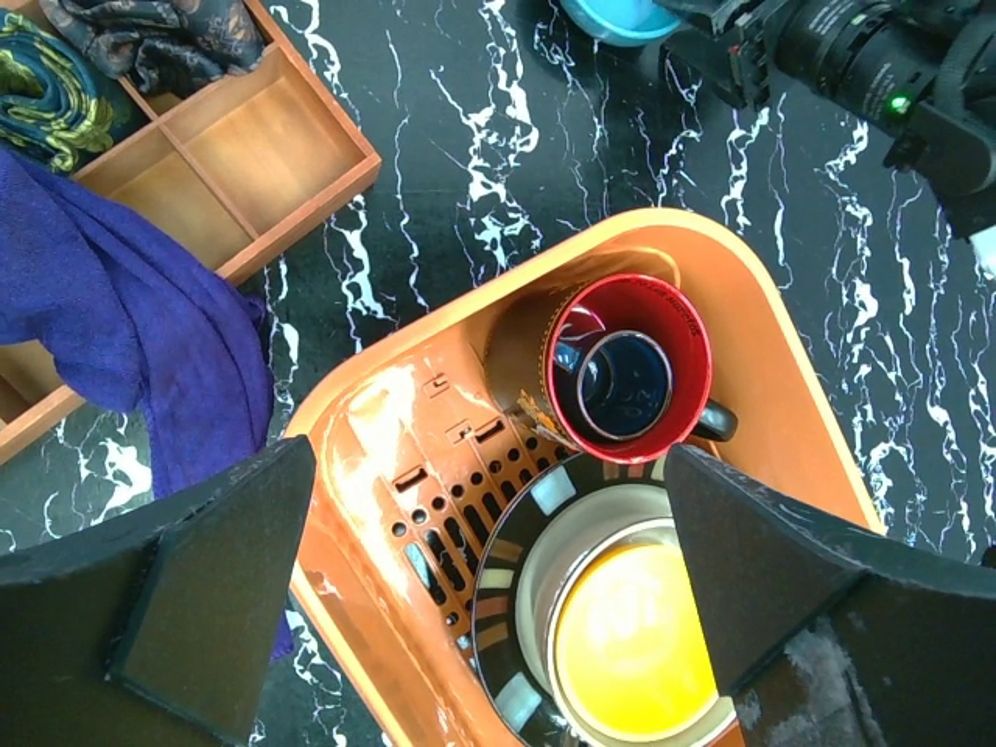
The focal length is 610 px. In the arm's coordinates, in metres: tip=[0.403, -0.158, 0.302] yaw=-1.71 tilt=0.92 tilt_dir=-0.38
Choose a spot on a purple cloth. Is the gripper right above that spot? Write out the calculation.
Purple cloth: at (143, 330)
Where the gripper would land: (375, 411)
Gap right in the picture ≈ -0.128 m
Gap up in the picture ≈ 0.046 m
Picture right, in the arm's axes = (cos(yaw), sin(yaw)) = (cos(-1.71), sin(-1.71)) = (-0.139, -0.990)
Picture up, in the arm's axes = (-sin(yaw), cos(yaw)) = (0.990, -0.139)
Move = gap right · picture right + gap up · picture up = -0.128 · (-0.139, -0.990) + 0.046 · (0.990, -0.139) = (0.063, 0.120) m
New position = tip + move = (0.403, -0.158) + (0.063, 0.120) = (0.466, -0.038) m
Distance to move = √(0.063² + 0.120²) = 0.136 m
Lined up (within 0.02 m)? 0.136 ≥ 0.02, so no
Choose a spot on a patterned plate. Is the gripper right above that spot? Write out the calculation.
Patterned plate: at (526, 708)
Where the gripper would land: (375, 411)
Gap right in the picture ≈ 0.093 m
Gap up in the picture ≈ -0.188 m
Picture right, in the arm's axes = (cos(yaw), sin(yaw)) = (cos(-1.71), sin(-1.71)) = (-0.139, -0.990)
Picture up, in the arm's axes = (-sin(yaw), cos(yaw)) = (0.990, -0.139)
Move = gap right · picture right + gap up · picture up = 0.093 · (-0.139, -0.990) + (-0.188) · (0.990, -0.139) = (-0.199, -0.066) m
New position = tip + move = (0.403, -0.158) + (-0.199, -0.066) = (0.204, -0.224) m
Distance to move = √((-0.199)² + (-0.066)²) = 0.210 m
Lined up (within 0.02 m)? 0.210 ≥ 0.02, so no
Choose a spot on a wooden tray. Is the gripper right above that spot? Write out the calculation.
Wooden tray: at (237, 167)
Where the gripper would land: (375, 411)
Gap right in the picture ≈ -0.089 m
Gap up in the picture ≈ 0.158 m
Picture right, in the arm's axes = (cos(yaw), sin(yaw)) = (cos(-1.71), sin(-1.71)) = (-0.139, -0.990)
Picture up, in the arm's axes = (-sin(yaw), cos(yaw)) = (0.990, -0.139)
Move = gap right · picture right + gap up · picture up = -0.089 · (-0.139, -0.990) + 0.158 · (0.990, -0.139) = (0.169, 0.066) m
New position = tip + move = (0.403, -0.158) + (0.169, 0.066) = (0.572, -0.092) m
Distance to move = √(0.169² + 0.066²) = 0.181 m
Lined up (within 0.02 m)? 0.181 ≥ 0.02, so no
